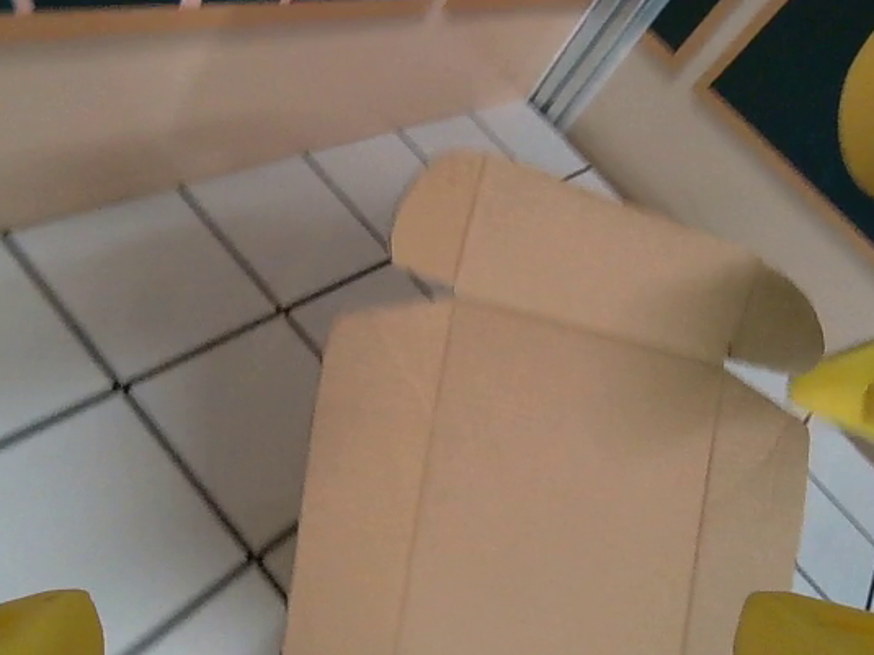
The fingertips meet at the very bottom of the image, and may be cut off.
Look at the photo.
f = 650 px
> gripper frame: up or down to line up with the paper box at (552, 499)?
You'd move down.
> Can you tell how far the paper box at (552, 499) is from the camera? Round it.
It's roughly 10 inches from the lens.
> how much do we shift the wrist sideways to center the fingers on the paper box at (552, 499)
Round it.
Approximately 2 inches right.
